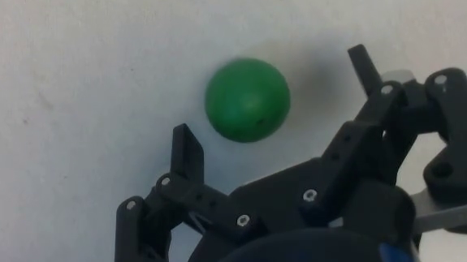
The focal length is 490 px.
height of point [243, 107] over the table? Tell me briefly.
Measured up from the table, point [243, 107] is at 38 millimetres.

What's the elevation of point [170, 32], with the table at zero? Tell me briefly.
Point [170, 32] is 0 millimetres above the table.

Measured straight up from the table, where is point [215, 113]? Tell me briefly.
Relative to the table, the height of point [215, 113] is 31 millimetres.

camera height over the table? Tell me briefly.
The camera is 240 millimetres above the table.

